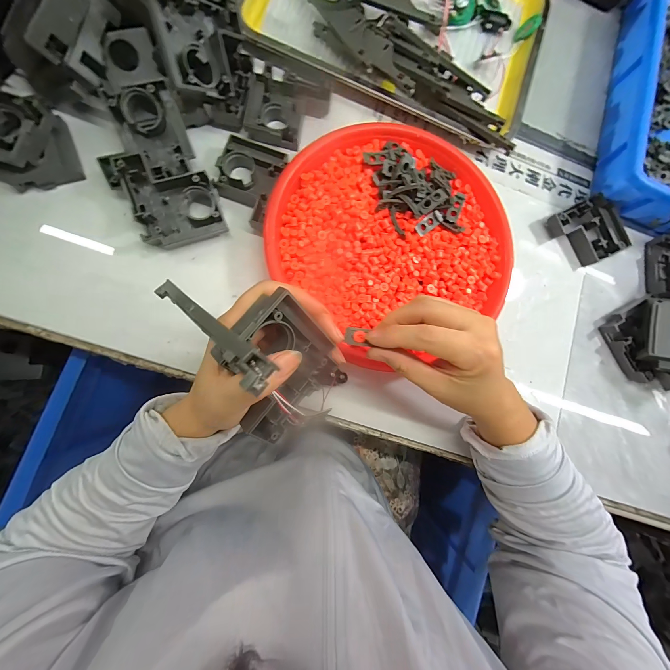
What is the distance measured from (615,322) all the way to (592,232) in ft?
0.380

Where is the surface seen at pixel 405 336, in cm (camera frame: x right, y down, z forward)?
(4.7, 0.1, 18.7)

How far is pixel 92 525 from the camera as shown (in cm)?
21.2

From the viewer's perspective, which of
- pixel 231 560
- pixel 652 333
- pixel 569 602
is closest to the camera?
pixel 231 560

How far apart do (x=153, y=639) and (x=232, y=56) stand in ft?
1.528

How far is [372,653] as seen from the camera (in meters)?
0.165

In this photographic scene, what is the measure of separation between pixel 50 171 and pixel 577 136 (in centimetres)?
61.7

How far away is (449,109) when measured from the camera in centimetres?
32.7

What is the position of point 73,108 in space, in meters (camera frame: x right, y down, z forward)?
(-0.263, -0.228, 0.284)

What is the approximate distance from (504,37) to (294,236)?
400mm

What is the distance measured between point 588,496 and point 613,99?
493 millimetres

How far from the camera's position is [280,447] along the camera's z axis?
14.11 inches

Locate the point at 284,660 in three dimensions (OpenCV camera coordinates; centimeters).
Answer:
(-2.9, 18.2, 15.8)

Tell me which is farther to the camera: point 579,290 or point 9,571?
point 579,290

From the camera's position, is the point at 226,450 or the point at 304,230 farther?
the point at 226,450

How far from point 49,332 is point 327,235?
27.6 centimetres

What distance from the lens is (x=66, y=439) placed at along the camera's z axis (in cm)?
34.2

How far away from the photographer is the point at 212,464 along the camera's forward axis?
0.357 meters

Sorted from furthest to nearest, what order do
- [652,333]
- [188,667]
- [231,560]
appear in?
[652,333], [231,560], [188,667]

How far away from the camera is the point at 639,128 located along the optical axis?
31.4 centimetres

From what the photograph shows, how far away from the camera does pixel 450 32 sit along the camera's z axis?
354 mm

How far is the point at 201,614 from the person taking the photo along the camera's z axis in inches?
6.10

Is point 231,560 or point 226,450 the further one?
point 226,450
